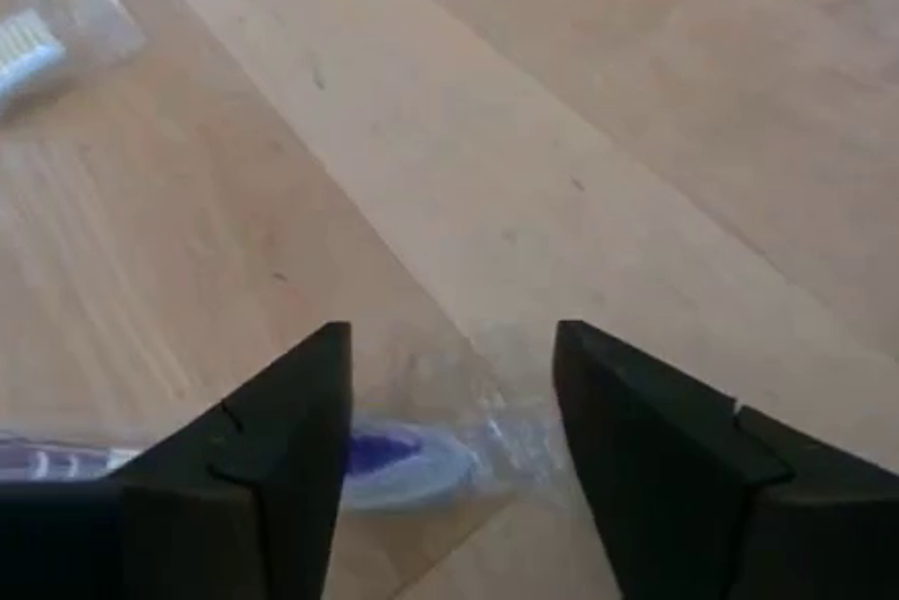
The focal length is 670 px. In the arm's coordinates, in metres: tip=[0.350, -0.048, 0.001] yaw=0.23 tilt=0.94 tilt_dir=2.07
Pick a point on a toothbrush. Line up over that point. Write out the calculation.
Toothbrush: pixel (13, 54)
Going straight down, the gripper lands at: (467, 362)
Error right in the image ≈ -0.118 m
Error up in the image ≈ 0.095 m
Image right, in the arm's axes = (cos(yaw), sin(yaw)) = (cos(0.23), sin(0.23)) = (0.974, 0.228)
Image up, in the arm's axes = (-sin(yaw), cos(yaw)) = (-0.228, 0.974)
Move = error right · image right + error up · image up = -0.118 · (0.974, 0.228) + 0.095 · (-0.228, 0.974) = (-0.137, 0.066) m
Target = tip + move = (0.350, -0.048) + (-0.137, 0.066) = (0.213, 0.018) m
Length of the move = √((-0.137)² + 0.066²) = 0.152 m
Lined up to begin with (within 0.02 m)? 0.152 ≥ 0.02, so no
